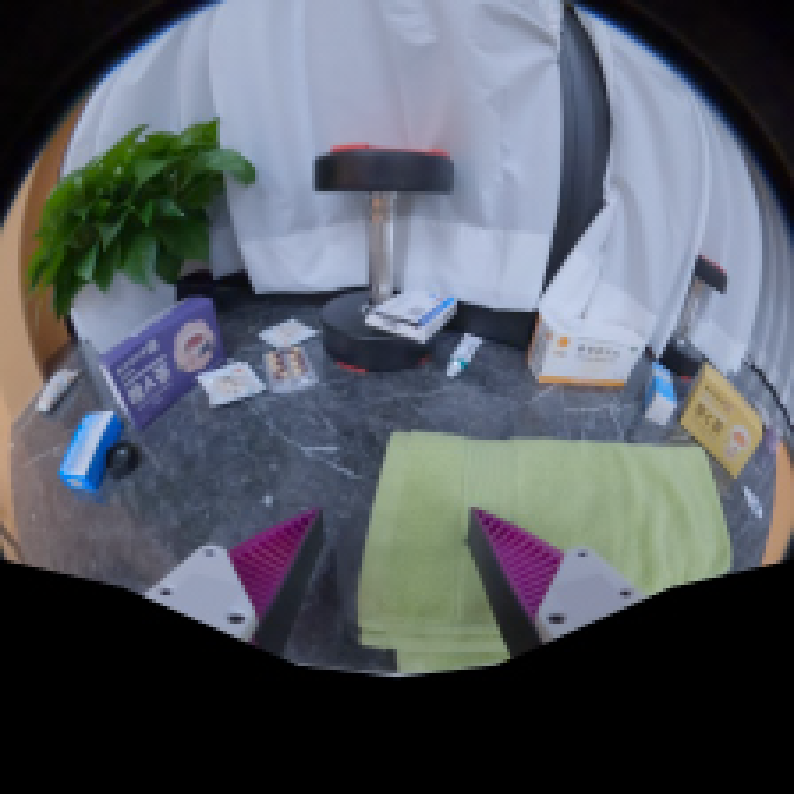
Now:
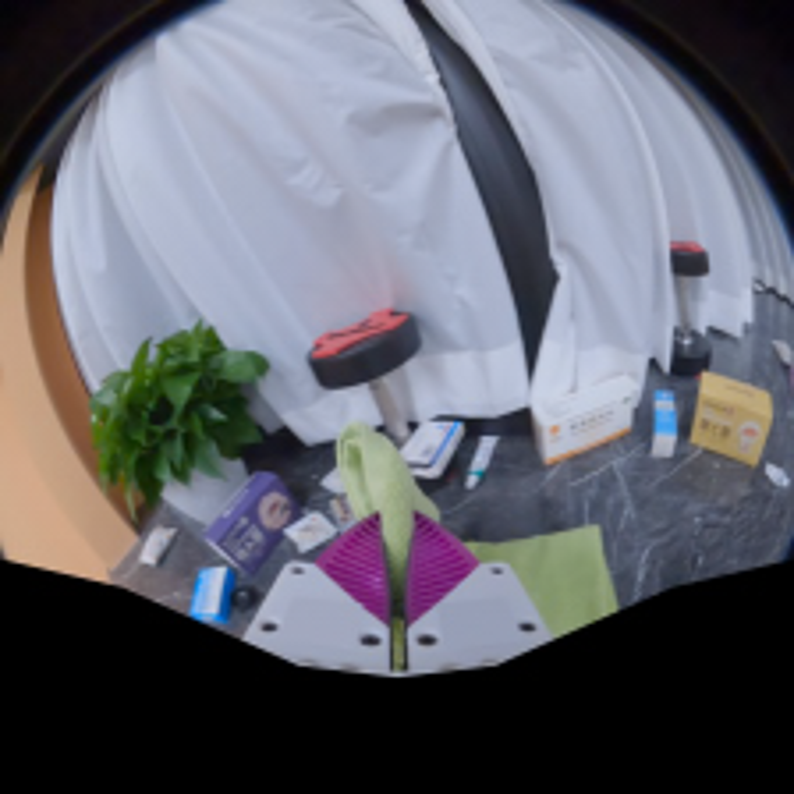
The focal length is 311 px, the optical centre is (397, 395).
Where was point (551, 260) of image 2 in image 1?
[602, 188]
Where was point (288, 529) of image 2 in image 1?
[204, 376]
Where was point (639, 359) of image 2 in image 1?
[652, 321]
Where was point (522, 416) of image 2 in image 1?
[526, 320]
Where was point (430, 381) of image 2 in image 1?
[433, 249]
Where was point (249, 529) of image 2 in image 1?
[156, 361]
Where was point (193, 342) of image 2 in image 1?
[187, 134]
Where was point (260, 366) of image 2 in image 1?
[247, 173]
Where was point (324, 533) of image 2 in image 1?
[247, 387]
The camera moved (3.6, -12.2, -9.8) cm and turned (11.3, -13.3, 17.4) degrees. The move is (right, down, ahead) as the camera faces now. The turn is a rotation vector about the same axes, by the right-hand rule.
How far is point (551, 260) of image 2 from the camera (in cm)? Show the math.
Match in image 1: (602, 188)
Lens distortion: too large to triangulate
Estimated depth ≈ 36.9 cm
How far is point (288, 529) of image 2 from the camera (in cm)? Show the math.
Match in image 1: (204, 376)
Lens distortion: too large to triangulate
Estimated depth ≈ 48.4 cm
